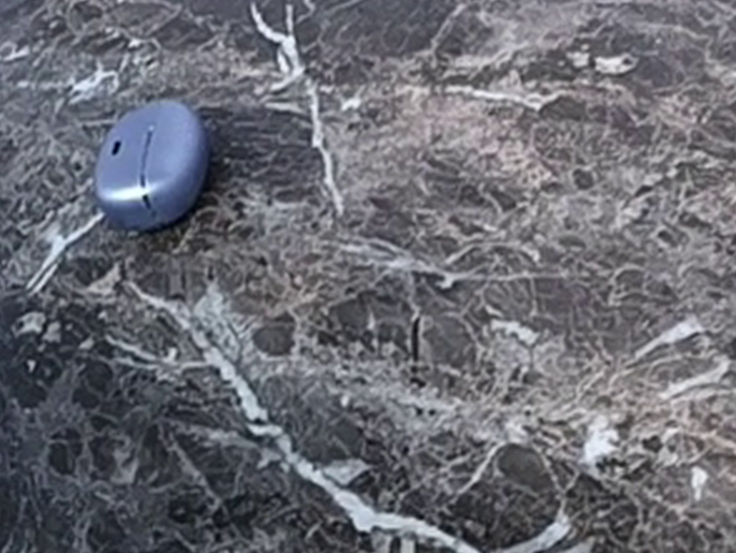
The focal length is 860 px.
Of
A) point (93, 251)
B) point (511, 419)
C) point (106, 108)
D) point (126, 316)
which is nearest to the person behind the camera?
point (511, 419)

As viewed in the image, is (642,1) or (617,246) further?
(642,1)

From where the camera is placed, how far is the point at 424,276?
28.8 cm

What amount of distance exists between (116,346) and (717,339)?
208 mm

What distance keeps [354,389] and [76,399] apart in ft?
0.345

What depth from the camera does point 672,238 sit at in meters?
0.271

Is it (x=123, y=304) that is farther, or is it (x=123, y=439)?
(x=123, y=304)

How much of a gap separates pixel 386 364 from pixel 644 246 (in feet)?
0.304

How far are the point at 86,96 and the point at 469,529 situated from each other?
30.8cm

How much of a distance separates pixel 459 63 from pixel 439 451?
0.177m

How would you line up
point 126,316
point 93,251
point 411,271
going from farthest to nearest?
point 93,251
point 126,316
point 411,271

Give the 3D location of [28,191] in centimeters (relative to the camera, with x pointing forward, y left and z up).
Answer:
(38.6, 16.0, 4.3)

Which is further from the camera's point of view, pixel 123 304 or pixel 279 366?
pixel 123 304

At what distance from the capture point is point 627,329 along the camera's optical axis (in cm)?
25.5

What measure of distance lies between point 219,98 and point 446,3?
0.114 meters

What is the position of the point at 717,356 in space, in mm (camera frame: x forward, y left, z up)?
(241, -104, -21)

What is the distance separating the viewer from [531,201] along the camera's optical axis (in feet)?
0.973

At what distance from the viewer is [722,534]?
208mm

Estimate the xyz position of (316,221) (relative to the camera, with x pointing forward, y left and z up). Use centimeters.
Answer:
(31.8, 1.9, 2.0)

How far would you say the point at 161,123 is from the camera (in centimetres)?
34.0

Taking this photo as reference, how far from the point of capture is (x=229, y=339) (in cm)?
29.5

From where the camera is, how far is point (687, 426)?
9.07 inches

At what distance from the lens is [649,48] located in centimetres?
33.1
